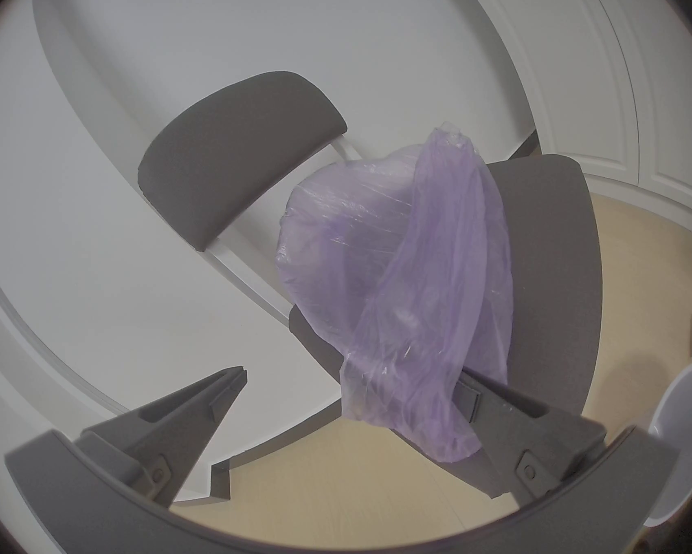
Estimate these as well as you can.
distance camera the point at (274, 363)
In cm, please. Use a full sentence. The camera is separated from the point at (274, 363) by 46cm.
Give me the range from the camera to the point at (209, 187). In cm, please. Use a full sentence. Along the camera's viewing axis, the point at (209, 187) is 27cm out.
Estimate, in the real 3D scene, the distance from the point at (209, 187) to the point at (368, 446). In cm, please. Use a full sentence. In the real scene, the point at (209, 187) and the point at (368, 446) are separated by 72cm, point to point.
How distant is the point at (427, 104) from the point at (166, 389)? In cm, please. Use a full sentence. The direct distance between the point at (166, 389) and the point at (427, 104) works out to 120cm.
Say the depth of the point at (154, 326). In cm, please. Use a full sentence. Looking through the camera, the point at (154, 326) is about 35cm away.
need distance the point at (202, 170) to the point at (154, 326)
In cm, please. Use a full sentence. The point at (202, 170) and the point at (154, 326) sit about 34cm from each other.
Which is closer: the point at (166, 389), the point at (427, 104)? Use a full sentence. Of the two, the point at (166, 389) and the point at (427, 104), the one nearest the camera is the point at (166, 389).
